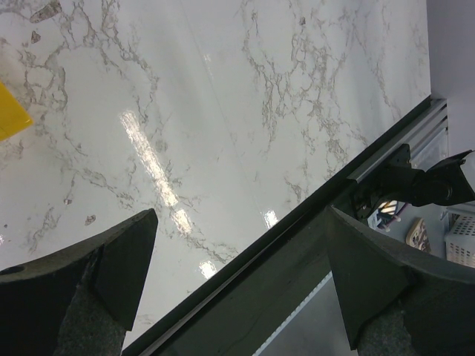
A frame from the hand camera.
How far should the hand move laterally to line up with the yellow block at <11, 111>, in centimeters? 13.2 cm to the left
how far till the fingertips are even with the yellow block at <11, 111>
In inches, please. 2.2 in
